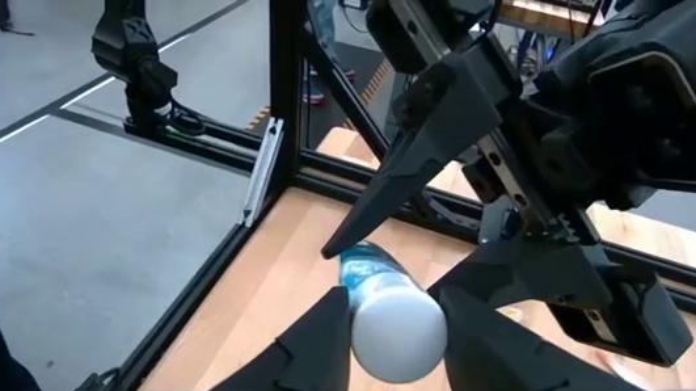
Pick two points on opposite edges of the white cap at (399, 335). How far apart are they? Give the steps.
Actual size ~ 2.1 cm
Edge pixels: (399, 286), (399, 382)
Apparent size = 382 - 286 = 96 px
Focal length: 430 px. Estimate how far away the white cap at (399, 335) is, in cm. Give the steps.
Depth = focal length * actual size / apparent size = 430 * 2.1 / 96 = 9.4 cm
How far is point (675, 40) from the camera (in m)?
0.116
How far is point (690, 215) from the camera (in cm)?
222.3
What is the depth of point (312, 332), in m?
0.077
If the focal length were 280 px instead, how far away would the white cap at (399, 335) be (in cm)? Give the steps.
Depth = focal length * actual size / apparent size = 280 * 2.1 / 96 = 6.1 cm
